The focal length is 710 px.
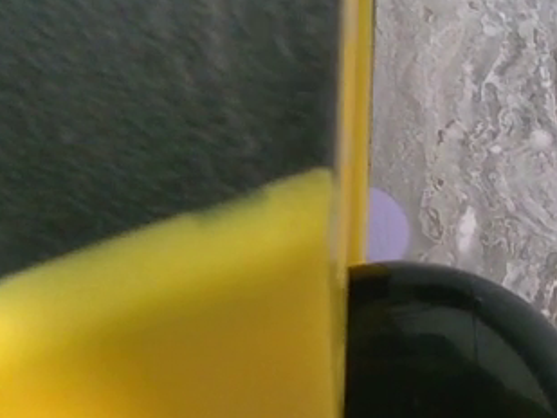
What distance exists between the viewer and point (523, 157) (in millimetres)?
468

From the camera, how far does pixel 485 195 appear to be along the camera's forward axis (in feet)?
1.447

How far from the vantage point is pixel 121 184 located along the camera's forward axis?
0.049m

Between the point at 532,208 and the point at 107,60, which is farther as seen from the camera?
the point at 532,208

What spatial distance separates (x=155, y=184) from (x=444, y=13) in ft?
1.567

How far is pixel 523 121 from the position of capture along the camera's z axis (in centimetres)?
48.1

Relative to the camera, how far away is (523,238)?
0.440 meters

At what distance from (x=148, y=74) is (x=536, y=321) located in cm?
5.3

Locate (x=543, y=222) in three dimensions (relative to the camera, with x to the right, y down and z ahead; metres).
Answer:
(0.177, 0.009, 0.452)

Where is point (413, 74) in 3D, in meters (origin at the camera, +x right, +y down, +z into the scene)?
(0.089, -0.088, 0.455)

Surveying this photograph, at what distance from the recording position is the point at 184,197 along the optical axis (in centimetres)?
4.9

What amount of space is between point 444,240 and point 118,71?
1.258ft

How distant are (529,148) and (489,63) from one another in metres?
0.068

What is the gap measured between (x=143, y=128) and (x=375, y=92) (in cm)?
39.9

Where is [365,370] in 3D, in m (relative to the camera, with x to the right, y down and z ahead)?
(0.009, 0.017, 0.073)

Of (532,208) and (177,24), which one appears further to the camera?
(532,208)

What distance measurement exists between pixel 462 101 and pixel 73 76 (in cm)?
44.2

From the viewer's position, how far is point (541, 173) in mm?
468

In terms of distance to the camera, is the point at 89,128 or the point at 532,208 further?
the point at 532,208

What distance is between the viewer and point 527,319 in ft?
0.253

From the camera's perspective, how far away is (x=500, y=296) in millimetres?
78
